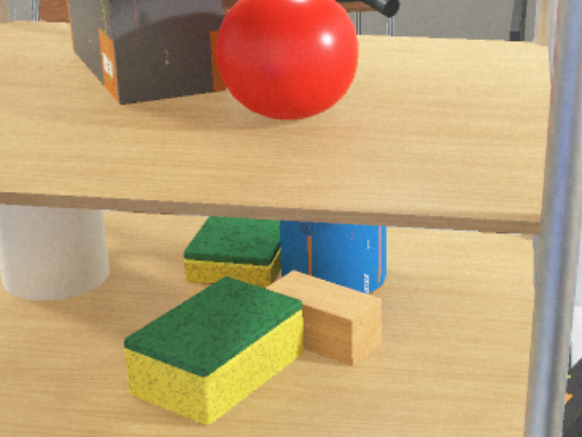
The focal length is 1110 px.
camera depth of the box at column 143, row 15	66.0cm.
lens-to-block at column 334, row 317 distance	68.3cm.
measured depth of the point at column 269, row 73	60.6cm.
